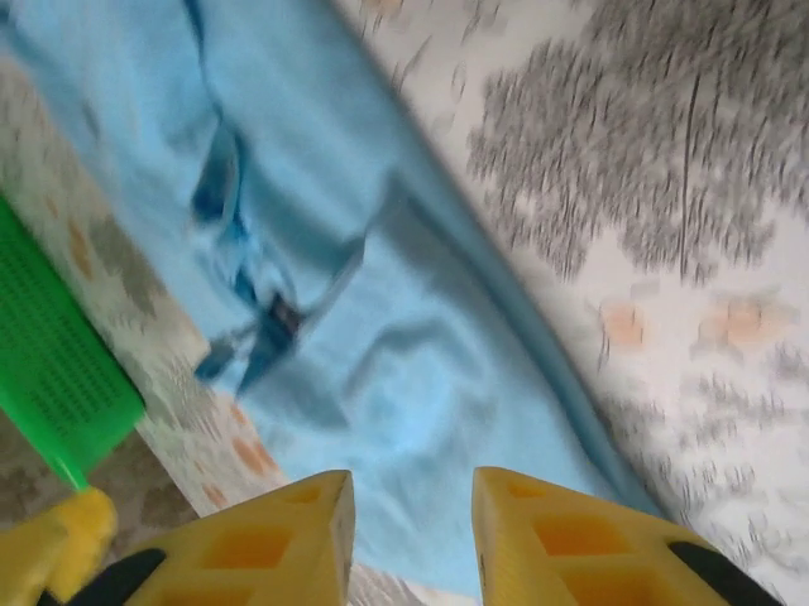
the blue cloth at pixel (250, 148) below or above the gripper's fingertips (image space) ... above
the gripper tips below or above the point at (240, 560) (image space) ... above
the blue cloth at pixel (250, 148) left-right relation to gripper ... left
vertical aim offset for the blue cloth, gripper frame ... 1.7 in up
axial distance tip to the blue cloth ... 5.4 in
